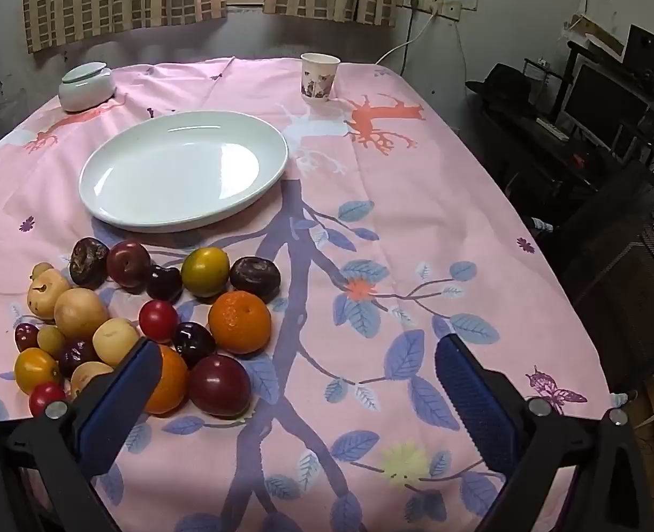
Looking at the point at (424, 106) and the point at (555, 257), the camera sits closer to the point at (424, 106).
The point at (185, 308) sits 24.5cm from the camera.
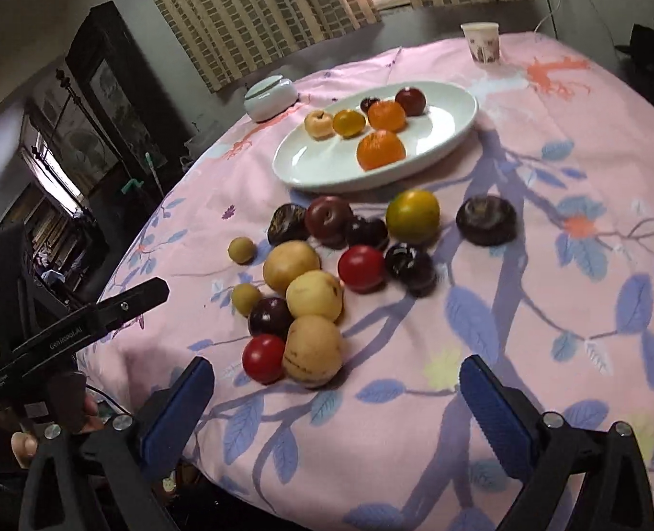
Looking at the point at (553, 200) and the point at (155, 207), the camera sits closer to the point at (553, 200).
The point at (512, 487) sits 7.9cm from the camera.
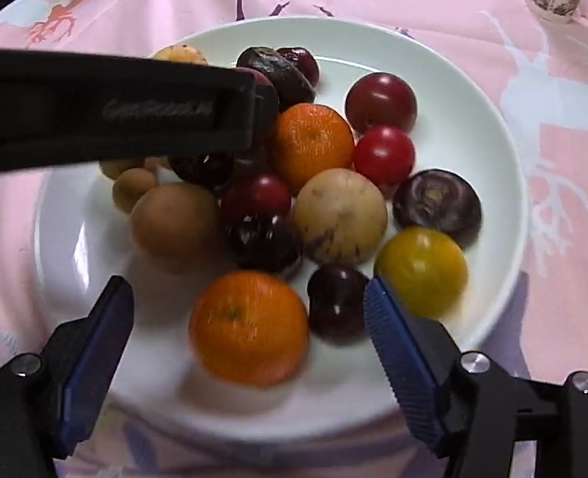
Looking at the point at (9, 394) and the point at (46, 269), the camera sits closer to the point at (9, 394).
The point at (111, 188) sits 22.4cm from the camera.
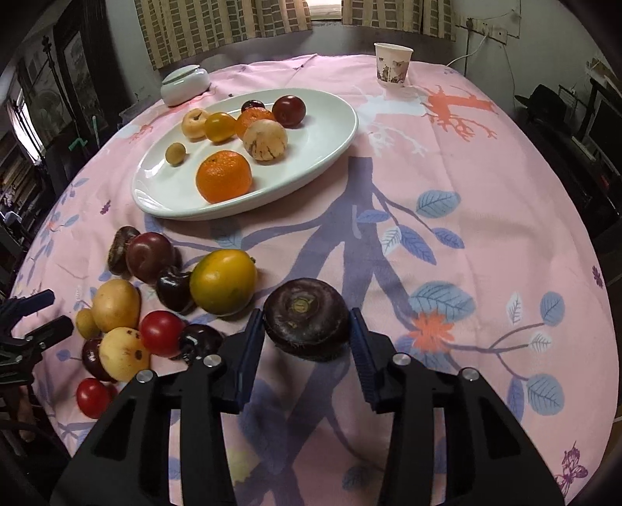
Looking at the point at (135, 212) and the point at (379, 299), the camera sits closer to the point at (379, 299).
The point at (451, 308) sits 12.2cm from the camera.
